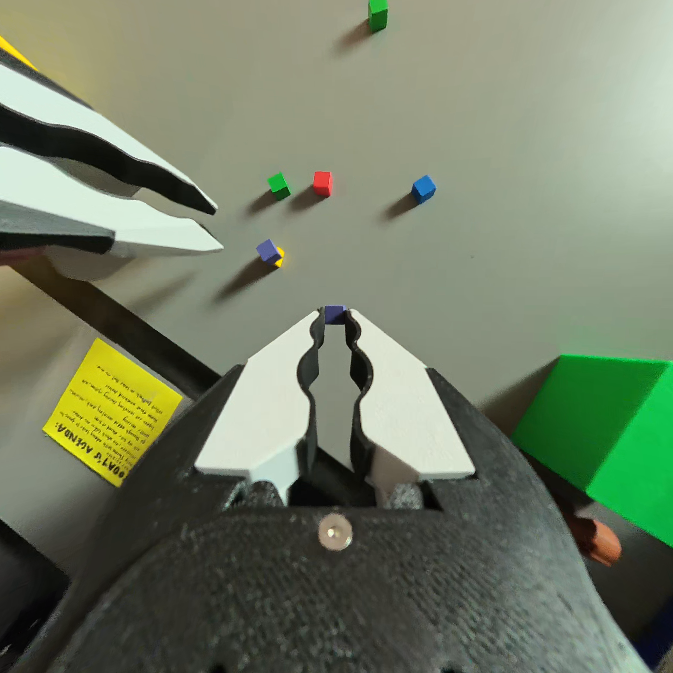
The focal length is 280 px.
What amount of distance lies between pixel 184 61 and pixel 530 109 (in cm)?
23.1

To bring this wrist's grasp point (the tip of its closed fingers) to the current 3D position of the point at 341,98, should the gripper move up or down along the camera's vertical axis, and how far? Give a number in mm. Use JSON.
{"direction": "up", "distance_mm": 141}

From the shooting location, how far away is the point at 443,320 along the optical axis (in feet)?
0.58

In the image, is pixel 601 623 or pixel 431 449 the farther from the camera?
pixel 431 449

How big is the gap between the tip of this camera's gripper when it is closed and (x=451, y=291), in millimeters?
76

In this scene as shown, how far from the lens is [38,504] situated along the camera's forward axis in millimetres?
202

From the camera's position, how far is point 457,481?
2.44 inches

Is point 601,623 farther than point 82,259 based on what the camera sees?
No

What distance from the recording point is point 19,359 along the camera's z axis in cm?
20.6

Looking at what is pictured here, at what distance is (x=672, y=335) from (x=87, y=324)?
371 mm

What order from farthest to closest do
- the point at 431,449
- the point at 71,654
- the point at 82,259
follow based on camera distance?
the point at 82,259 > the point at 431,449 > the point at 71,654

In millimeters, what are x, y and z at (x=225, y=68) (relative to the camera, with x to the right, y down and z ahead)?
(-76, -183, 193)

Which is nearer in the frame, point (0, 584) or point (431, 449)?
point (431, 449)

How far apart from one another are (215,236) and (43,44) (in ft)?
0.65

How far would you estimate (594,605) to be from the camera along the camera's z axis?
1.77 inches

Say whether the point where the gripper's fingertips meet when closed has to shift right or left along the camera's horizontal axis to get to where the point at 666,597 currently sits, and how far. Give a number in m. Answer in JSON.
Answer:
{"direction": "right", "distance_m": 0.186}

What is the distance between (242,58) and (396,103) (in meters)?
0.11

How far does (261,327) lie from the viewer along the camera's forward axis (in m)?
0.19

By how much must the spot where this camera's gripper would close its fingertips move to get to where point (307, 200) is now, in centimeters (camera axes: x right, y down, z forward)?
(-1.9, -7.5, 3.3)

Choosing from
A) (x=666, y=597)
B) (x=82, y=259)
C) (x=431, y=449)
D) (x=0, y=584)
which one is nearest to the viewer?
(x=431, y=449)

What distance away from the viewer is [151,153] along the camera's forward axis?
0.481 ft

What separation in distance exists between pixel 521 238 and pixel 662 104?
10.8cm

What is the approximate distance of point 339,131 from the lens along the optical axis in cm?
18.4

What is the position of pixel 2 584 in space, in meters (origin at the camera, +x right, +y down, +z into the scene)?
(-0.238, 0.176, 0.201)

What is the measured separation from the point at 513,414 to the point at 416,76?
22.0 centimetres

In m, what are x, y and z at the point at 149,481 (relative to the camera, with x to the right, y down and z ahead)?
(-0.041, 0.031, 0.061)

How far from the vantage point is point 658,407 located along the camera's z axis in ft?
0.35
